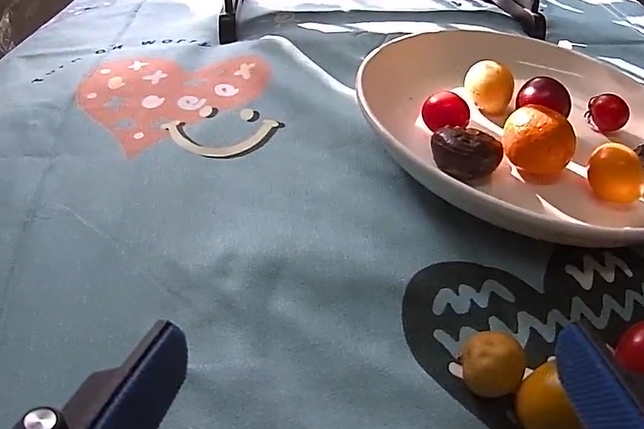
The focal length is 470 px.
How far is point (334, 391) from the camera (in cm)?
17.3
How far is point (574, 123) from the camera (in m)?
0.34
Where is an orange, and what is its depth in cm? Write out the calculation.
Location: (537, 139)
Endpoints: (530, 174), (547, 108)
Apparent size = sqrt((547 - 530)^2 + (174 - 108)^2) = 68 px
Real size ≈ 4.0 cm
Distance from the camera = focal length * real size / apparent size = 470 * 4.0 / 68 = 27.6 cm
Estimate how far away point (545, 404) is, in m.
0.15
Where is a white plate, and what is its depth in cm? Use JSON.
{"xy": [397, 77], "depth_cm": 33.9}
